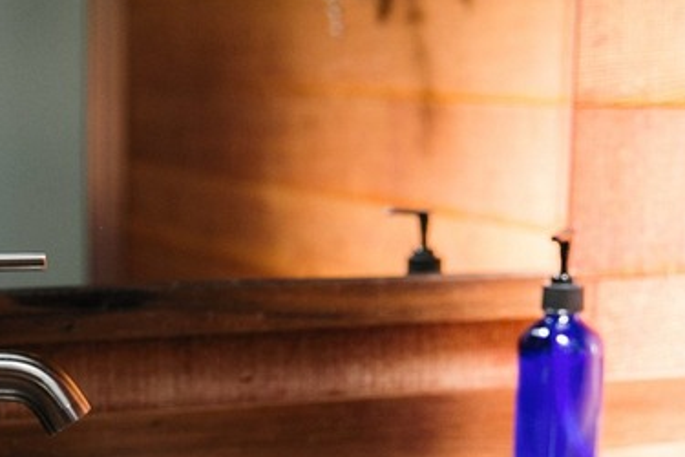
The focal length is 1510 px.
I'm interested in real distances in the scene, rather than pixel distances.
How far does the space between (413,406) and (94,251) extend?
0.37m

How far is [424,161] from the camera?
1490 millimetres

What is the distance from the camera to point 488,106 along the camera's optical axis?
1519 mm

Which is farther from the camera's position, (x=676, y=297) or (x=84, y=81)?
(x=676, y=297)

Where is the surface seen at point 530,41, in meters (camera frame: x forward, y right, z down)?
(1.52, 0.18, -0.18)

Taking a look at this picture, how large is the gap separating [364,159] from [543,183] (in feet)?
0.64

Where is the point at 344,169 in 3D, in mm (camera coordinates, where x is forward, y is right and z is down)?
(1466, 1, -57)

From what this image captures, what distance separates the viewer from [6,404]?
1.32m

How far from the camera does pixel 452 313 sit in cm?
149

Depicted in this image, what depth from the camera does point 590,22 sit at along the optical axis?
1.53 meters

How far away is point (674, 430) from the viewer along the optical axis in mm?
1618

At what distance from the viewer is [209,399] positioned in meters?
1.40

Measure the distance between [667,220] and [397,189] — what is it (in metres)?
0.31

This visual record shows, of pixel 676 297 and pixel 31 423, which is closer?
pixel 31 423

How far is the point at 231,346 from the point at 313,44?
299mm

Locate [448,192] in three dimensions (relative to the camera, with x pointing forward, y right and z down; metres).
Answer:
(1.50, 0.10, -0.03)

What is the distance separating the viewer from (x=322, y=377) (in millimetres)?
1450

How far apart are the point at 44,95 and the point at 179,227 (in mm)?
168

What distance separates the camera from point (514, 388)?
154 cm

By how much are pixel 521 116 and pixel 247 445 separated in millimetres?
429
